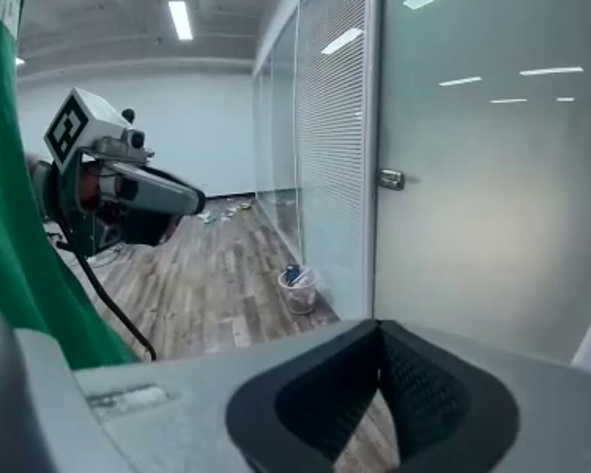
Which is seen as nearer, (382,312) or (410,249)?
(410,249)

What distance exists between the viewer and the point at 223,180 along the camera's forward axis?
4867 millimetres

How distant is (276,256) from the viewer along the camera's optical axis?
2.60 meters

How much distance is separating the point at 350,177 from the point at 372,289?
0.57 meters

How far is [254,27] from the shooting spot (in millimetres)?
3679

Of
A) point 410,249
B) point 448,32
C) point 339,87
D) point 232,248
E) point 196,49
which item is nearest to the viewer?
point 448,32

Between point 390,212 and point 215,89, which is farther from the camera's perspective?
point 215,89

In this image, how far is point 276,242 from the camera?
295.7cm

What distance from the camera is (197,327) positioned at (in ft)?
5.45

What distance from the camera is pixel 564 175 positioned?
26.3 cm

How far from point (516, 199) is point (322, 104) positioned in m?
1.19

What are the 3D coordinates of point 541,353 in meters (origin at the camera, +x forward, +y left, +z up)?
(0.371, -0.574, -0.338)

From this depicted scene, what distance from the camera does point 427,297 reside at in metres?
0.78

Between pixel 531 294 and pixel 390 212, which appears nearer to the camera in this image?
pixel 531 294

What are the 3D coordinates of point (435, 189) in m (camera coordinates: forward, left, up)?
(0.638, -0.427, 0.139)

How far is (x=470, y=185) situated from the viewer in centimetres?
51.0

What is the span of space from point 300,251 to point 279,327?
2.654 ft

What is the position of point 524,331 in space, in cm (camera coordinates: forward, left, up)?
(41.8, -55.3, -28.1)

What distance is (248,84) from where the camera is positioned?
14.315ft

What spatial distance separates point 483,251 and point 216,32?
5229 mm

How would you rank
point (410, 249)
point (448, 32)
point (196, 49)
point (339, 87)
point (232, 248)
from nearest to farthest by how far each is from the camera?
1. point (448, 32)
2. point (410, 249)
3. point (339, 87)
4. point (232, 248)
5. point (196, 49)

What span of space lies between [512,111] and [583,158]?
200mm

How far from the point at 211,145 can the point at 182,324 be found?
3.79 metres
